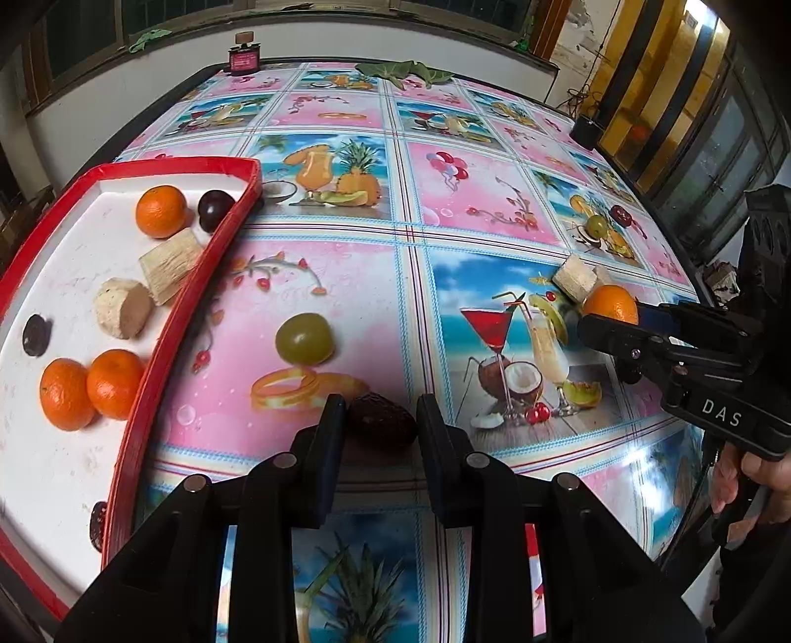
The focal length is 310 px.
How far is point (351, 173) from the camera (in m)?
0.223
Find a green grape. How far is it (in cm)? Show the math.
Location: (304, 339)
Opposite edges: (275, 346), (333, 334)
Size in the image = sqrt((333 - 275)^2 + (346 - 334)^2) = 59 px
True size: about 2.6 cm
Distance from the camera = focal length * true size / size in the image = 310 * 2.6 / 59 = 13.7 cm
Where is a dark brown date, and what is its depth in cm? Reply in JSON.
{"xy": [381, 420], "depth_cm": 11.1}
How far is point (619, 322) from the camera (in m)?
0.121
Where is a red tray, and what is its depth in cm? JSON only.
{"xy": [178, 316], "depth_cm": 11.4}
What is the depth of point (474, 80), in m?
0.496
